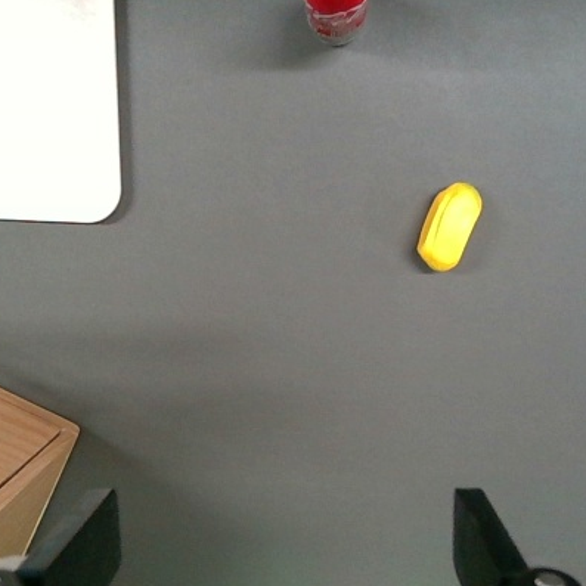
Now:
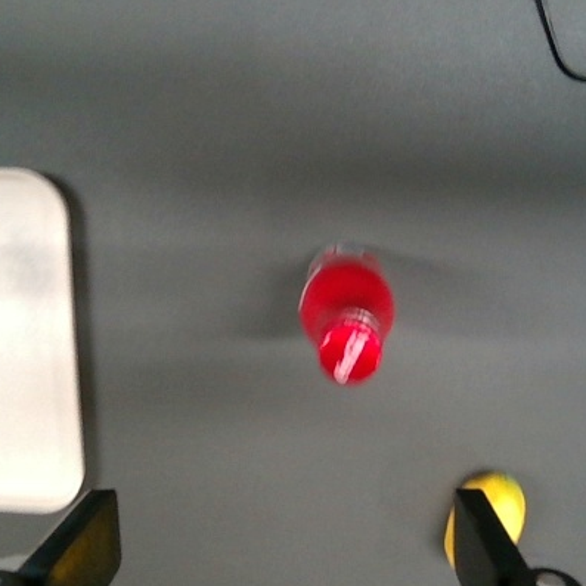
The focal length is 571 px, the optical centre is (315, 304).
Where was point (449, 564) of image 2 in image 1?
[423, 270]
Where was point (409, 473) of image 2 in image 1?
[388, 186]
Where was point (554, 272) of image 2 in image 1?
[503, 6]
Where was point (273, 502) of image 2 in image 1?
[278, 215]
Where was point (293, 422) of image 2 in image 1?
[293, 142]
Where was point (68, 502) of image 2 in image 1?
[109, 217]
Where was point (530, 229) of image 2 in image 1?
out of view
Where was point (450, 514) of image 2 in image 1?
[423, 223]
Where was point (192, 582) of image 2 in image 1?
[211, 290]
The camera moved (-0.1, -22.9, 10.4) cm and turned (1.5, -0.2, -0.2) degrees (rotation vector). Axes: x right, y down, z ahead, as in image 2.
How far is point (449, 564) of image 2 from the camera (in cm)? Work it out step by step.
Same point in image 1: (423, 270)
Lens distortion: small
Without the rotation = (423, 270) rotated by (-1.5, 0.2, 0.2) degrees = (425, 285)
Parallax in y = 285 − 564 = -279 px
Pixels from centre = 285 − 304 = -19 px
Depth = (focal length × move down − pixels from centre × move ahead) ÷ parallax = (571 × (-22.9) − (-19) × 10.4) ÷ (-279) = (-13075.9 − (-197.6)) ÷ (-279) = -12878.3 ÷ (-279) = 46.2 cm
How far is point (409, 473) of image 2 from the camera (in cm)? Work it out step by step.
Same point in image 1: (388, 186)
Lens distortion: small
Without the rotation = (388, 186) rotated by (-1.5, 0.2, 0.2) degrees = (390, 202)
Parallax in y = 202 − 473 = -271 px
Pixels from centre = 202 − 304 = -102 px
Depth = (focal length × move down − pixels from centre × move ahead) ÷ parallax = (571 × (-22.9) − (-102) × 10.4) ÷ (-271) = (-13075.9 − (-1060.8)) ÷ (-271) = -12015.1 ÷ (-271) = 44.3 cm
